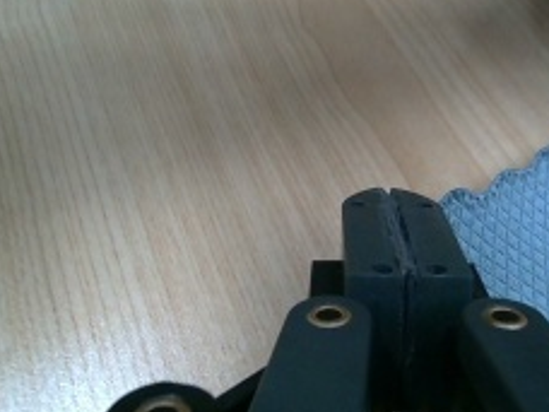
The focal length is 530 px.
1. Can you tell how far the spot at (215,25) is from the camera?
15.7 centimeters
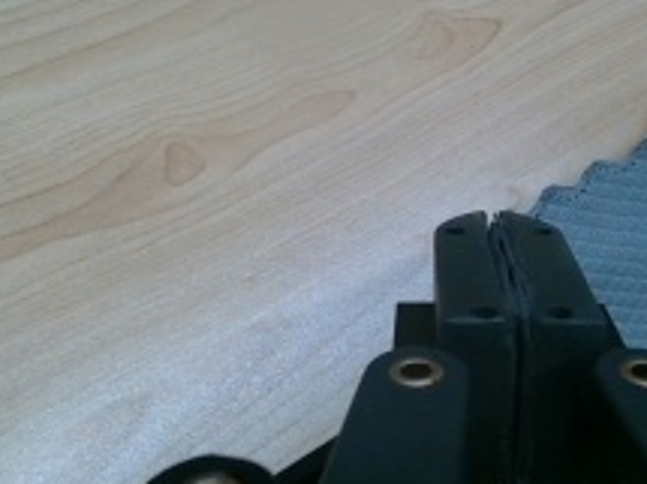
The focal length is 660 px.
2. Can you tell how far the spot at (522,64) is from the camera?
22.2 centimeters
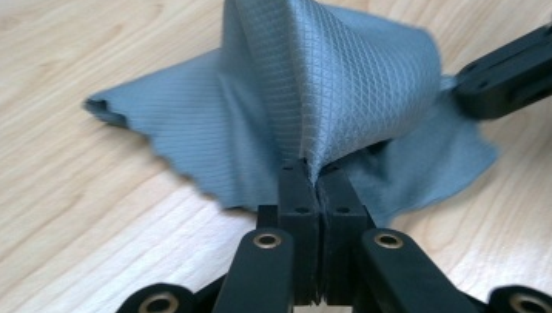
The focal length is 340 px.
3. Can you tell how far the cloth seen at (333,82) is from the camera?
9.9 centimeters
